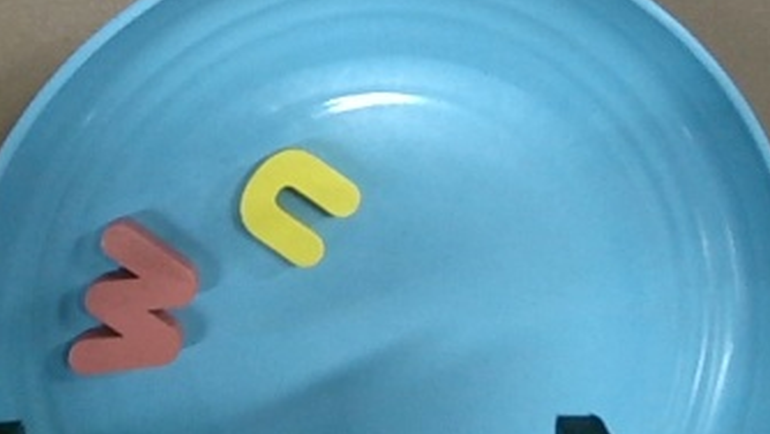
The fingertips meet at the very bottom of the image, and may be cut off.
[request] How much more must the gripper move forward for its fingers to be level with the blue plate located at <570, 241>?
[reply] 6.0 cm
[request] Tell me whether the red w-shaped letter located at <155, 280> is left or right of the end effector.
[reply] Left
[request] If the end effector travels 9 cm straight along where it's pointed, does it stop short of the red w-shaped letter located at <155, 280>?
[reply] No
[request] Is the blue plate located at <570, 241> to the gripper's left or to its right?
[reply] Right
